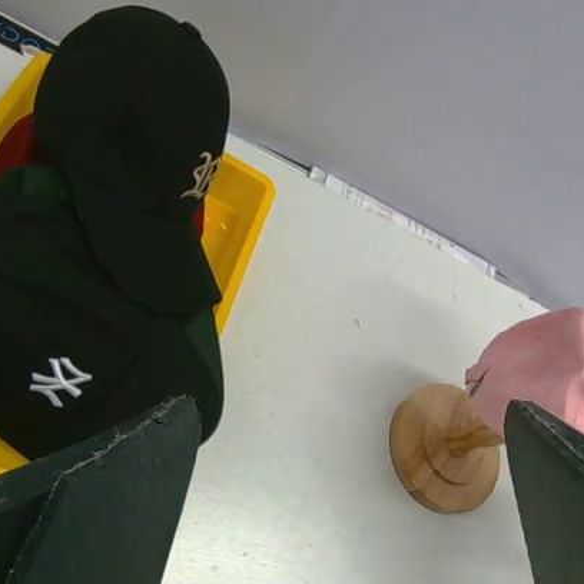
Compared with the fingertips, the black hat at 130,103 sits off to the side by 16.7 centimeters left.
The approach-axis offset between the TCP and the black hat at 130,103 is 30.3 centimeters.
